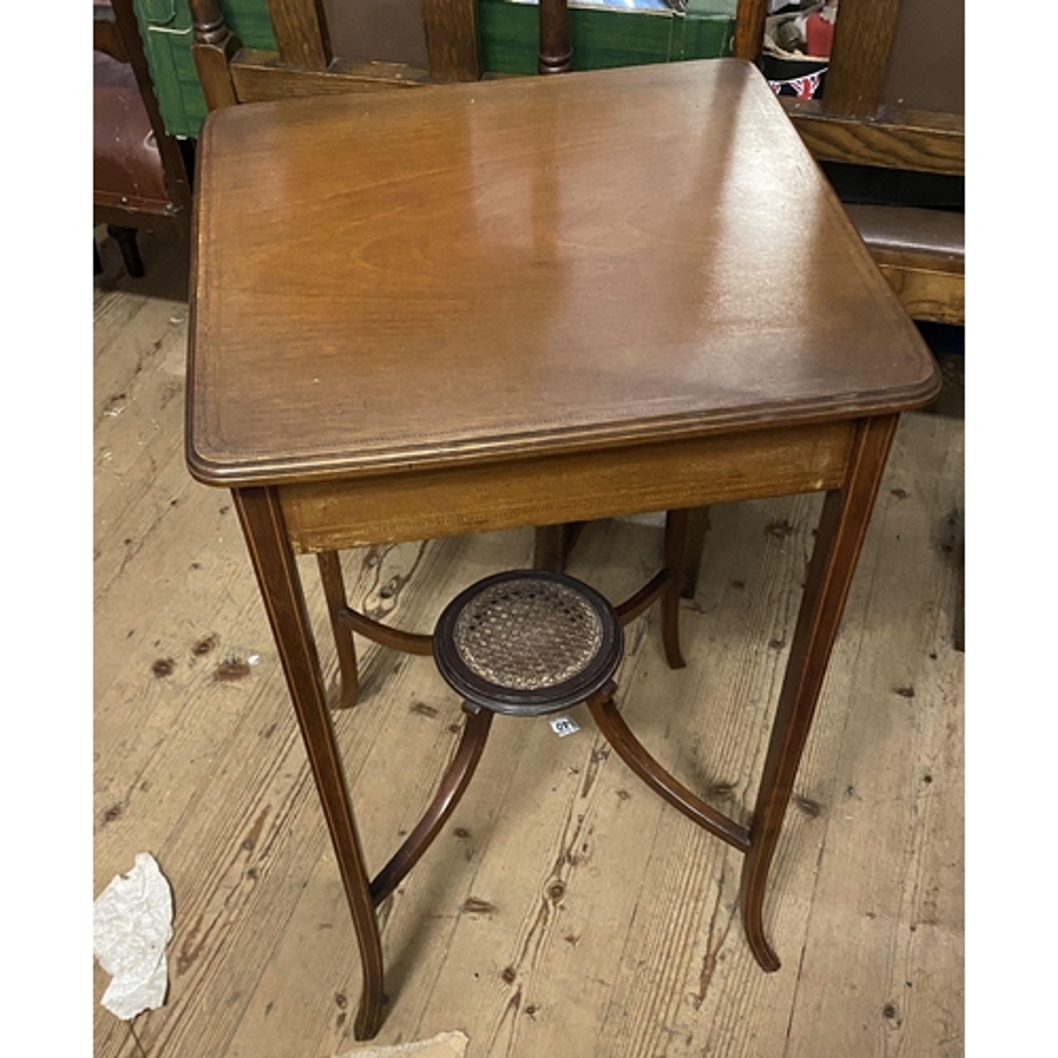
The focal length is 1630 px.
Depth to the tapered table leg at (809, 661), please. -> approx. 1.28 m
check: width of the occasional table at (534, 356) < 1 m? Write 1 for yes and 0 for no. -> 1
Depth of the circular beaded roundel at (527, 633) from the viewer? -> approx. 1.44 m
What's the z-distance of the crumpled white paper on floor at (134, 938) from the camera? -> approx. 1.57 m
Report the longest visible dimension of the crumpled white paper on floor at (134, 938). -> approx. 0.16 m
